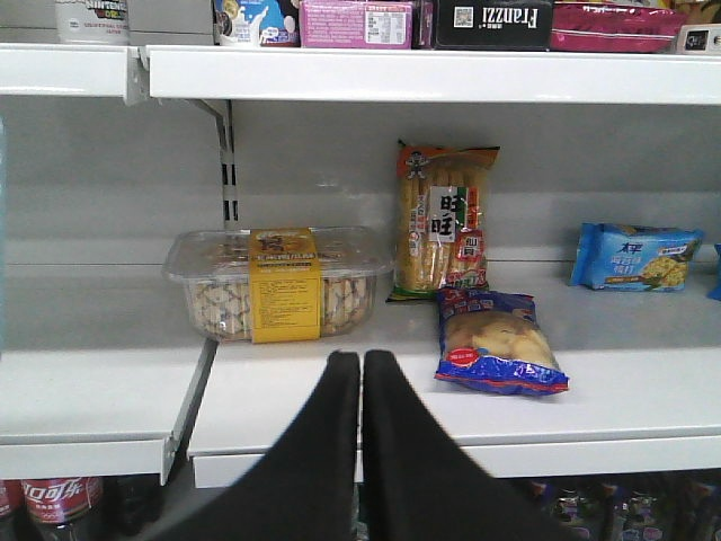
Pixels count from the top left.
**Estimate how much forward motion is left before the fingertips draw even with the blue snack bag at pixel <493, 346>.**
about 368 mm

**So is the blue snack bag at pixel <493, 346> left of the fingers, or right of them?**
right

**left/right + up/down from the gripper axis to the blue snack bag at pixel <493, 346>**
right by 133 mm and down by 207 mm

